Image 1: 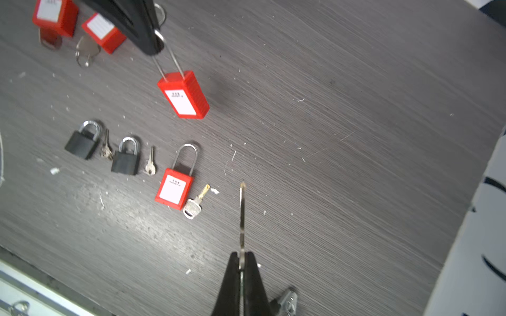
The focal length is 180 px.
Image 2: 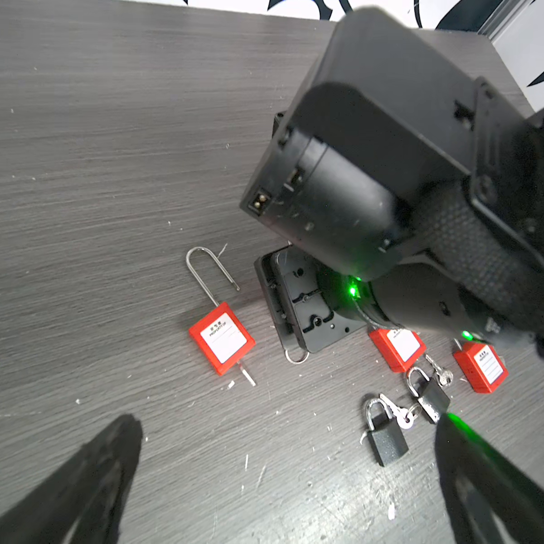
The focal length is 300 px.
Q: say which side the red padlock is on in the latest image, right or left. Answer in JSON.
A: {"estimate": "right"}
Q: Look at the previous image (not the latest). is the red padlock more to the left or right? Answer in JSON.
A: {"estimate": "left"}
